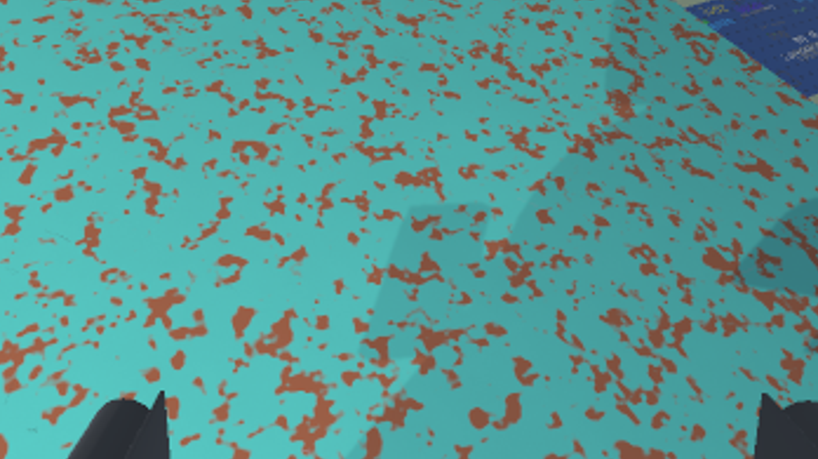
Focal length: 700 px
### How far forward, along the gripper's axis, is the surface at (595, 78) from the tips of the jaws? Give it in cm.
Along where the gripper points, the separation between its tips and the surface at (595, 78) is 22 centimetres.

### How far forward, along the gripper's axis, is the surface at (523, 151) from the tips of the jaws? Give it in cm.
Along where the gripper points, the separation between its tips and the surface at (523, 151) is 17 centimetres.

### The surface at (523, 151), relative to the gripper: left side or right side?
The surface at (523, 151) is positioned to the gripper's right.

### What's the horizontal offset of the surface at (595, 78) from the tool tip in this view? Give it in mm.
The left-right offset of the surface at (595, 78) with respect to the end effector is 81 millimetres right.

